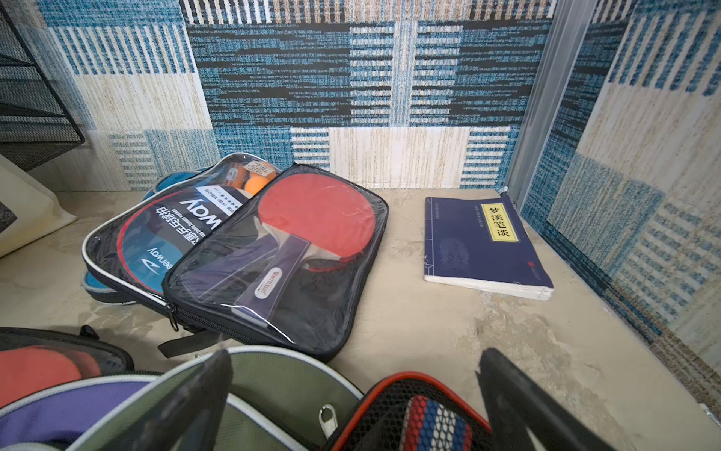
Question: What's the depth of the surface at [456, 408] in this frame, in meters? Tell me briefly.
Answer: The surface at [456, 408] sits 0.135 meters from the camera.

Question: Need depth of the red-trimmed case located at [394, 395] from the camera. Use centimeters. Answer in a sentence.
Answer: The camera sees the red-trimmed case located at [394, 395] at a depth of 13.7 centimeters.

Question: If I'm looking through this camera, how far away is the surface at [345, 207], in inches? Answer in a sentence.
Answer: Looking through the camera, the surface at [345, 207] is about 14.0 inches away.

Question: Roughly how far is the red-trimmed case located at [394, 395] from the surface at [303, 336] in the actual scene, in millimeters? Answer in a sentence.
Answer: The straight-line distance between the red-trimmed case located at [394, 395] and the surface at [303, 336] is 93 millimeters.

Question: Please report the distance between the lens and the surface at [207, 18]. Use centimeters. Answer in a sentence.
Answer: Along the camera's viewing axis, the surface at [207, 18] is 38.2 centimeters out.

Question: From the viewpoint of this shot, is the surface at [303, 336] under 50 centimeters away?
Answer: Yep

